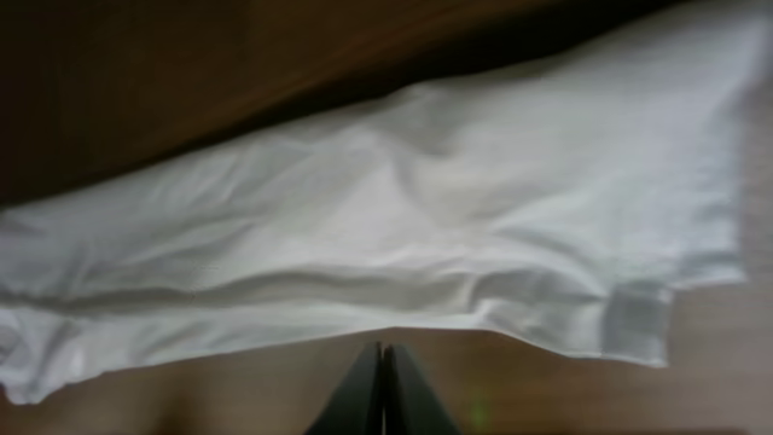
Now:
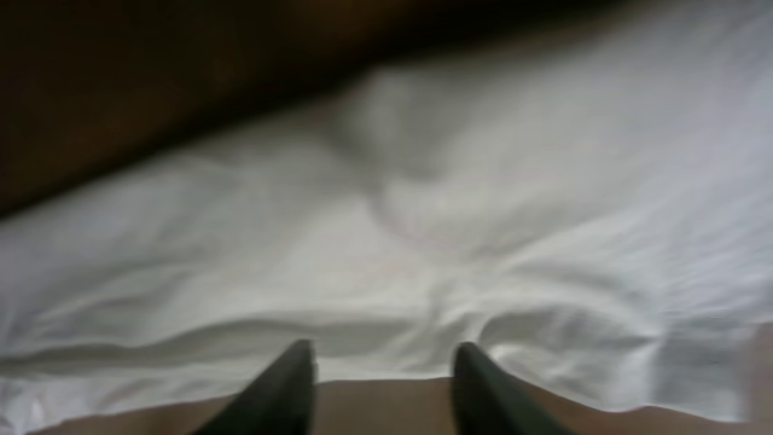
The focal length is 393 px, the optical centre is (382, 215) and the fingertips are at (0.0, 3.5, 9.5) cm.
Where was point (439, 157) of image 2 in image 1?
[447, 143]
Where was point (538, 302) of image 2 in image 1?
[516, 264]
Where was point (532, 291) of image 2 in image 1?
[512, 253]
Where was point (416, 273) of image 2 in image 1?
[425, 235]
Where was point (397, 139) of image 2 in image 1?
[421, 127]
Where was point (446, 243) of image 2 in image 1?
[449, 211]
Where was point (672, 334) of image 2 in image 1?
[614, 294]
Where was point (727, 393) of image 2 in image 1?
[654, 340]
